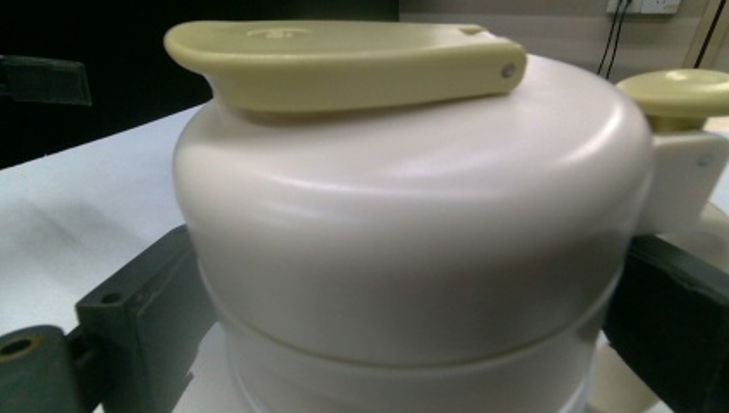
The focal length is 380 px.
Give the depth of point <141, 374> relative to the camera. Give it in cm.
5.9
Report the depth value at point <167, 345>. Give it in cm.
6.5
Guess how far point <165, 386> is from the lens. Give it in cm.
6.5
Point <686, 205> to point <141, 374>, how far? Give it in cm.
9.5
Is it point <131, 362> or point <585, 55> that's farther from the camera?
point <585, 55>
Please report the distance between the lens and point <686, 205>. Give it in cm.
6.4
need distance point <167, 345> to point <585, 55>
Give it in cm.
144.1
